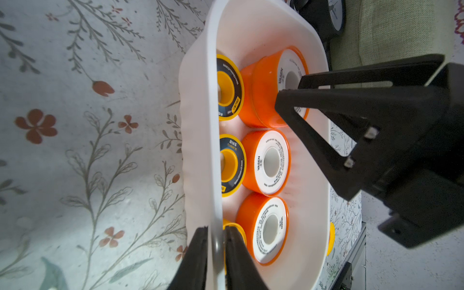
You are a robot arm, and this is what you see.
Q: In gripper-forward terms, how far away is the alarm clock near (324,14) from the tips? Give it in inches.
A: Approximately 8.7 inches.
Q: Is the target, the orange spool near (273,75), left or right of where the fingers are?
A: That's right.
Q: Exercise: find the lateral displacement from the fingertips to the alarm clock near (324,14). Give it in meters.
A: 0.148 meters to the right, more or less.
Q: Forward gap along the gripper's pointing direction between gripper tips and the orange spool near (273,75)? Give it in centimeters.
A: I'd say 8.7 centimeters.
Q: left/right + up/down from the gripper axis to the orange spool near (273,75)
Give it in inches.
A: Shift 1.8 inches to the right and 2.9 inches up.
